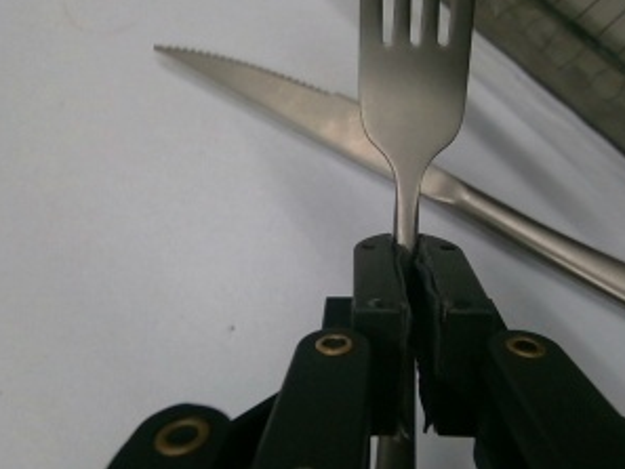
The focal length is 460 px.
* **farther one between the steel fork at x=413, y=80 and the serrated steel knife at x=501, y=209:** serrated steel knife
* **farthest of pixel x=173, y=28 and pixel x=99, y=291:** pixel x=173, y=28
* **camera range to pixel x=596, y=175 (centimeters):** 14.7
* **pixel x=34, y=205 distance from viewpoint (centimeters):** 17.5
